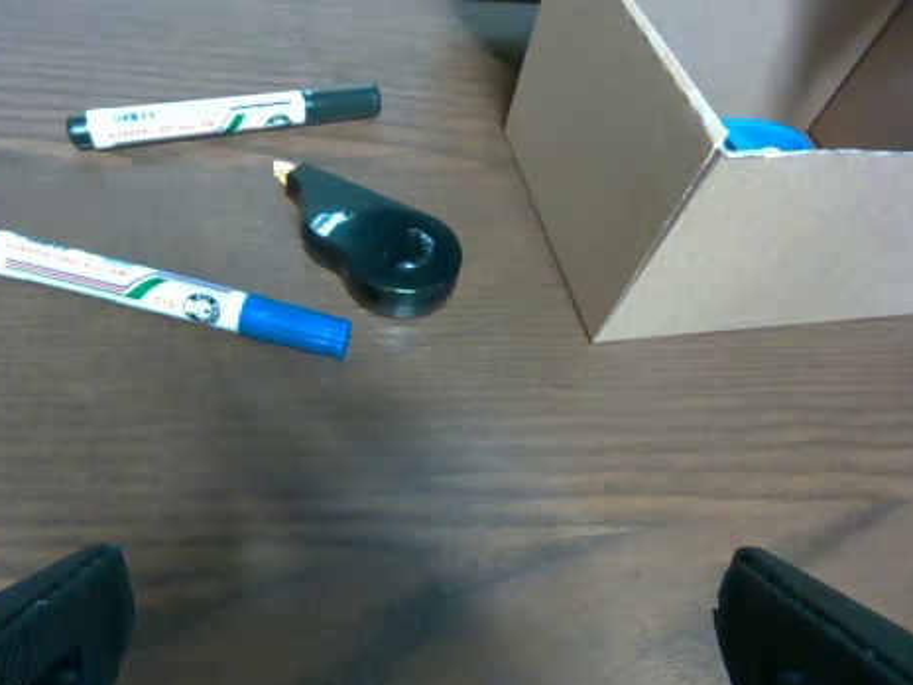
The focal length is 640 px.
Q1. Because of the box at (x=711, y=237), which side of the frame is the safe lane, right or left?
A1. left

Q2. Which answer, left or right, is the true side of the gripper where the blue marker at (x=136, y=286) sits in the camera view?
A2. left

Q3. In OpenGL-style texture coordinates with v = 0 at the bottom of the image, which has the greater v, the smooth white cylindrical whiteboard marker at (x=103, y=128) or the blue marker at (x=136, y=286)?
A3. the smooth white cylindrical whiteboard marker

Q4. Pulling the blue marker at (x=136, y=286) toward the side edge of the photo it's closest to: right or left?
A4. left

